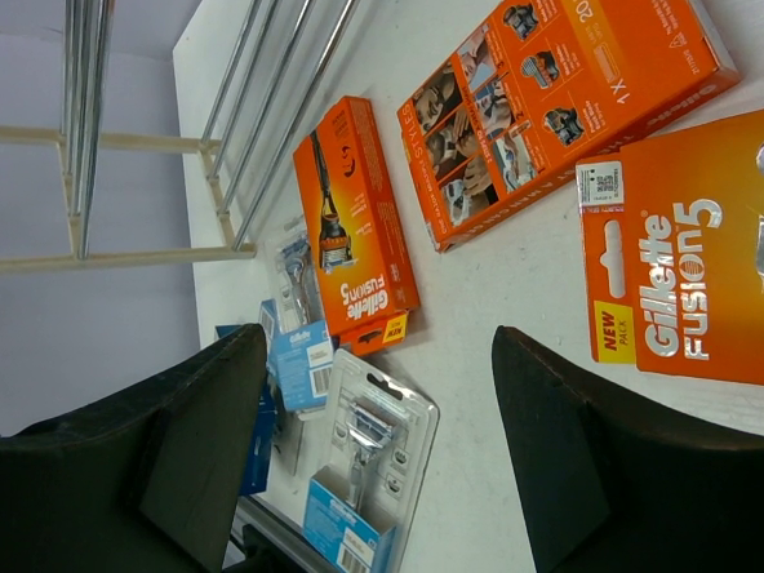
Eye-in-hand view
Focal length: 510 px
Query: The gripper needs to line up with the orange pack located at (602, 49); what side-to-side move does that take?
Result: 0.102m to the right
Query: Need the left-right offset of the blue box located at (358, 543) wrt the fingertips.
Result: 0.014m to the left
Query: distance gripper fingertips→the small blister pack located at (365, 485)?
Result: 0.318m
